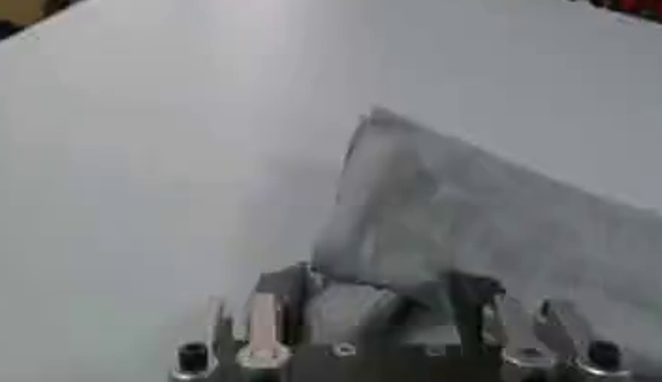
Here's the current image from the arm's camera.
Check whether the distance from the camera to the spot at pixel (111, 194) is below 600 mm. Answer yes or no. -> Yes.
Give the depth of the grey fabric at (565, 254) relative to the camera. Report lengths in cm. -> 26.2 cm.
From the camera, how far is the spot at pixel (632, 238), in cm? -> 27.8 cm.
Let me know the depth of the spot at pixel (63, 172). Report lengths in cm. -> 26.5 cm.
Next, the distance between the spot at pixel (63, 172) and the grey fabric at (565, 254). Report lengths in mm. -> 215 mm.
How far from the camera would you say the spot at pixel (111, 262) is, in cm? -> 23.0 cm.
